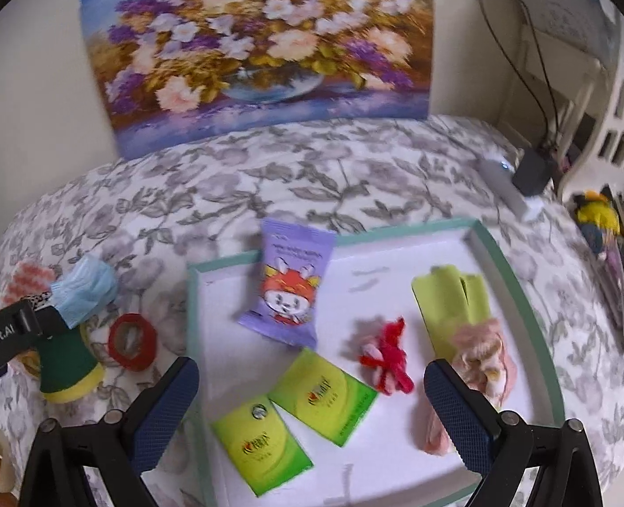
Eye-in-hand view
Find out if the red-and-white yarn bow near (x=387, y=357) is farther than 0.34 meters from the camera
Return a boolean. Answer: False
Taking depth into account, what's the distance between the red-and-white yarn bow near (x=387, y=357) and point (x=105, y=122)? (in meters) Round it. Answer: 0.66 meters.
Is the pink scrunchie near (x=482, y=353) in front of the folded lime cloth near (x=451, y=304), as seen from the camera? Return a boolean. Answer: True
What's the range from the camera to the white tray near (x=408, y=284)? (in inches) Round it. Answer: 9 inches.
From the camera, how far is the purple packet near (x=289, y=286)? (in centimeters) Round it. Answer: 21 centimeters.
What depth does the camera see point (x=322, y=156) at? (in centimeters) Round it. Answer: 37 centimeters.
